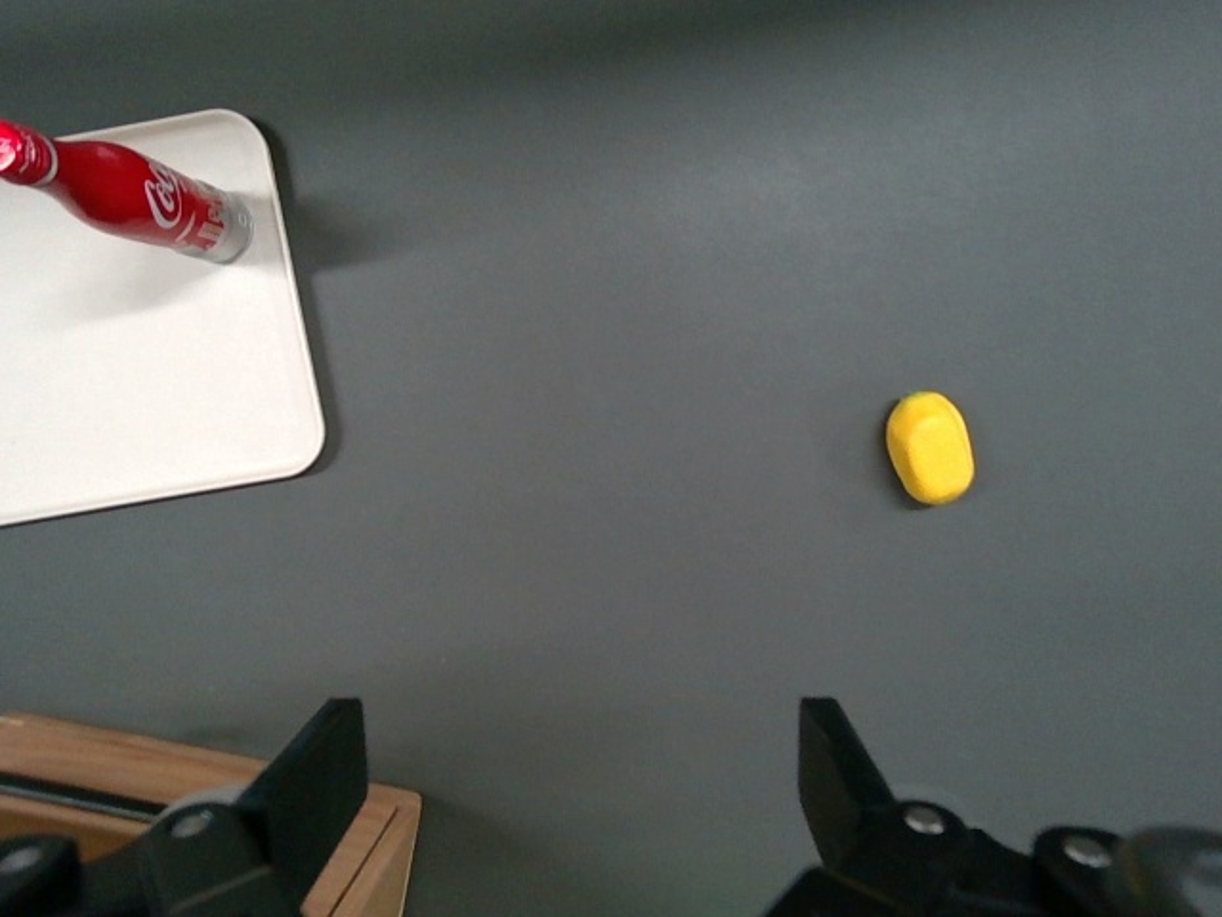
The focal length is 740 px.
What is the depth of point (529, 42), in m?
0.524
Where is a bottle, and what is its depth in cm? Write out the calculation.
Pixel: (142, 195)
Endpoints: (106, 232), (134, 149)
Span in pixels = sqrt((134 - 106)**2 + (232 - 149)**2) = 88 px
Physical span ~ 5.2 cm
Depth = focal length * physical span / span in pixels = 740 * 5.2 / 88 = 43.7 cm
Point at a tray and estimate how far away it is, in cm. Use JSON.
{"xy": [155, 381], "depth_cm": 54.7}
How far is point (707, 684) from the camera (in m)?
0.567
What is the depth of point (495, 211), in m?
0.535
